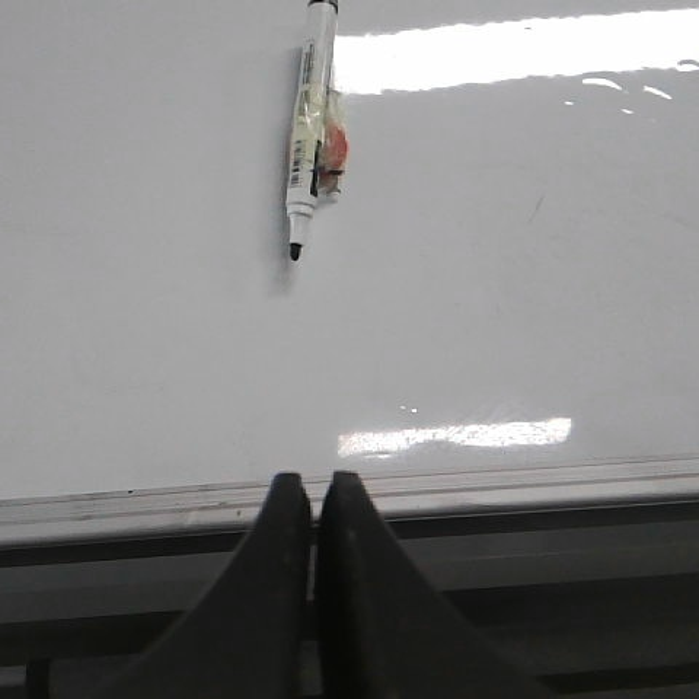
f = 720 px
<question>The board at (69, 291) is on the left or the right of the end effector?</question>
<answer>Left.</answer>
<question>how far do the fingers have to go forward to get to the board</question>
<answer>0.227 m.</answer>
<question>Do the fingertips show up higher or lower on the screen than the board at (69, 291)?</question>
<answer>Lower.</answer>
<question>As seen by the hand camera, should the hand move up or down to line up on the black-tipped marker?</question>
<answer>Up.</answer>
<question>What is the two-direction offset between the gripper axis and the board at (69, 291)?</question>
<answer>0.113 m to the left / 0.035 m down.</answer>
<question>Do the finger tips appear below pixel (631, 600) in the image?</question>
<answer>No.</answer>
